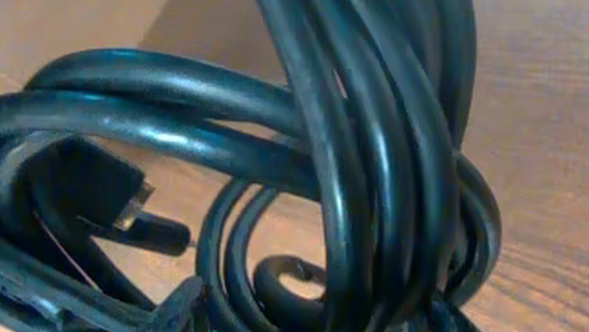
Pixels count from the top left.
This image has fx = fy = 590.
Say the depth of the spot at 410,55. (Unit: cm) It's about 8.2 cm away.
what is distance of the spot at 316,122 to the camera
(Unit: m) Estimated at 0.082 m.
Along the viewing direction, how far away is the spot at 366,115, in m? Its depth is about 0.083 m.
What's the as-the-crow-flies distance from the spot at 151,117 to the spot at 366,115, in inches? Around 1.3 in.
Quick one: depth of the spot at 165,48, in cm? Approximately 93.4 cm.
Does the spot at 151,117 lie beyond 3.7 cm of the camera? Yes.
